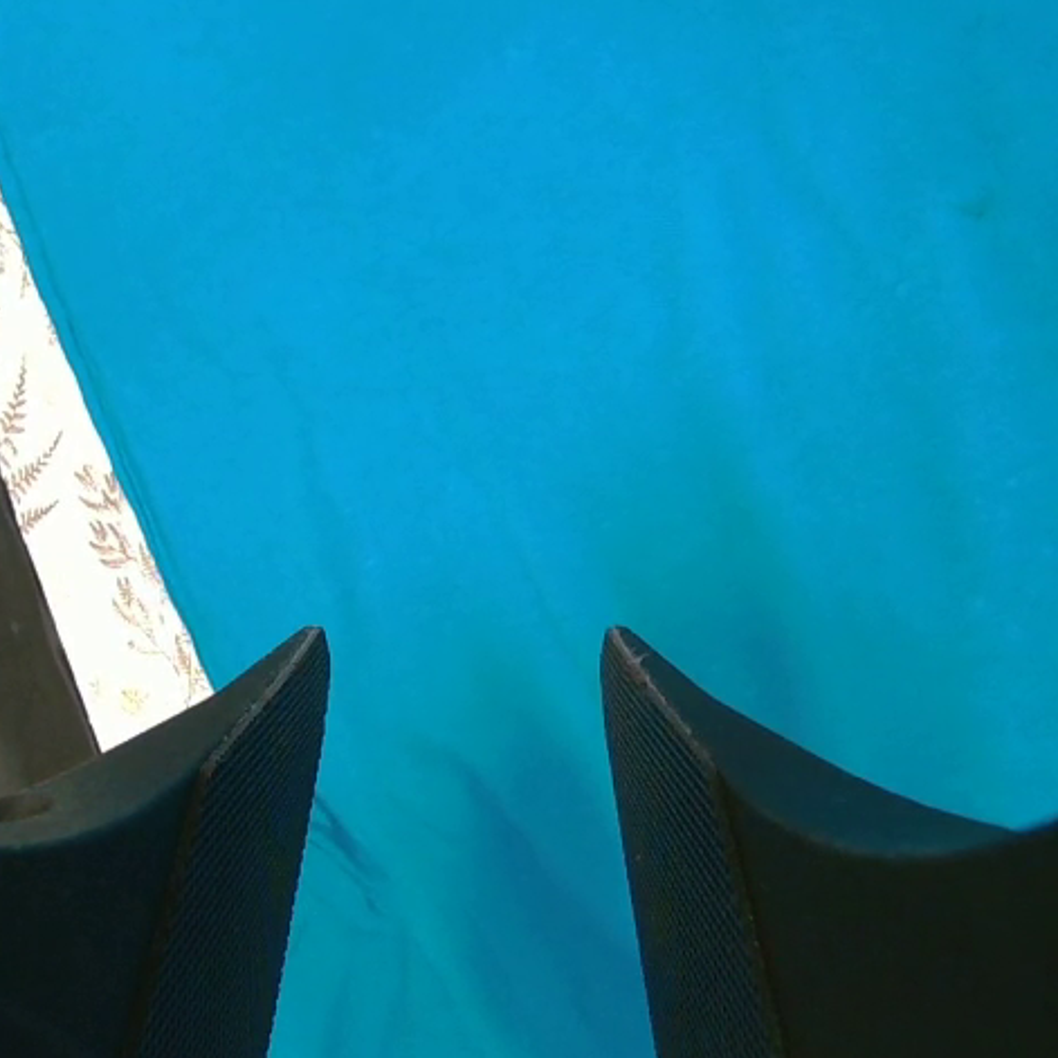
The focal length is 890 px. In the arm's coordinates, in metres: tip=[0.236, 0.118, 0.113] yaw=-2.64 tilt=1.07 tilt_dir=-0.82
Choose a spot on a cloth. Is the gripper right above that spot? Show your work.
Cloth: pixel (731, 322)
Spot straight below the gripper: (618, 655)
Error right in the picture ~ 0.032 m
Error up in the picture ~ 0.088 m
Picture right, in the arm's axes = (cos(yaw), sin(yaw)) = (cos(-2.64), sin(-2.64)) = (-0.877, -0.481)
Picture up, in the arm's axes = (-sin(yaw), cos(yaw)) = (0.481, -0.877)
Move = error right * picture right + error up * picture up = 0.032 * (-0.877, -0.481) + 0.088 * (0.481, -0.877) = (0.014, -0.093) m
Goal = tip + move = (0.236, 0.118) + (0.014, -0.093) = (0.250, 0.025) m
Distance to move = sqrt(0.014**2 + (-0.093)**2) = 0.094 m
Lined up (within 0.02 m)? 0.094 >= 0.02, so no
